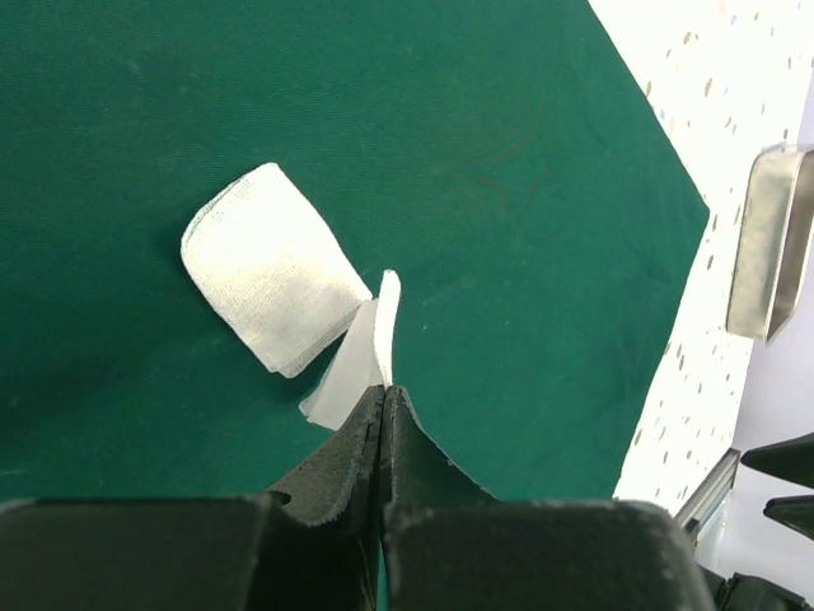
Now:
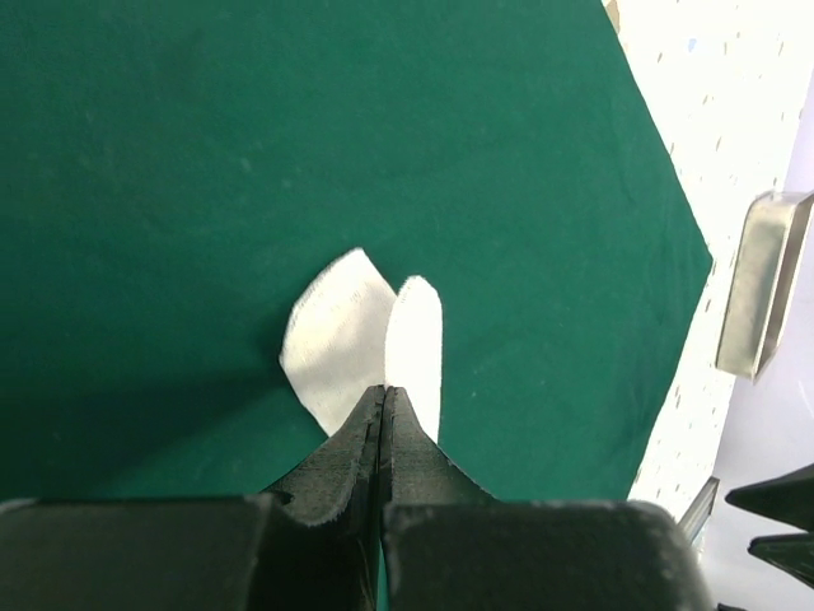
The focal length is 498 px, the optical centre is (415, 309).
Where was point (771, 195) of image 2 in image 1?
[781, 147]
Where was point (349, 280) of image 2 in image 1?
[265, 196]
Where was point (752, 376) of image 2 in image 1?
[763, 337]
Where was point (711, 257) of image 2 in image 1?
[708, 210]
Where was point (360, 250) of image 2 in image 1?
[275, 165]
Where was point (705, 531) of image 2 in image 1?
[726, 504]
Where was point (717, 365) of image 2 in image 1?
[728, 328]
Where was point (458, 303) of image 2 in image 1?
[396, 229]
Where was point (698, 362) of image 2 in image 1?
[703, 322]
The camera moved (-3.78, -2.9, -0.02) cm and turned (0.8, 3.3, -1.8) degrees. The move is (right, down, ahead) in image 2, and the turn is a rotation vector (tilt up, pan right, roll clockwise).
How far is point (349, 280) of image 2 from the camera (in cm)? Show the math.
Match in image 1: (265, 196)
Lens distortion: small
Without the rotation = (265, 196) rotated by (-0.8, -3.3, 1.8) degrees = (237, 196)
Parallax in x = 237 - 349 = -112 px
Pixels from centre = 237 - 415 = -178 px
Depth = (focal length × move right - pixels from centre × move ahead) / parallax = (498 × (-3.78) - (-178) × (-0.02)) / (-112) = (-1882.44 - 3.56) / (-112) = -1886 / (-112) = 16.8 cm
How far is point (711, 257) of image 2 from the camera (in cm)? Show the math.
Match in image 1: (708, 210)
Lens distortion: small
Without the rotation = (708, 210) rotated by (-0.8, -3.3, 1.8) degrees = (673, 229)
Parallax in x = 673 - 711 = -38 px
Pixels from centre = 673 - 415 = 258 px
Depth = (focal length × move right - pixels from centre × move ahead) / parallax = (498 × (-3.78) - 258 × (-0.02)) / (-38) = (-1882.44 - (-5.16)) / (-38) = -1877.28 / (-38) = 49.4 cm
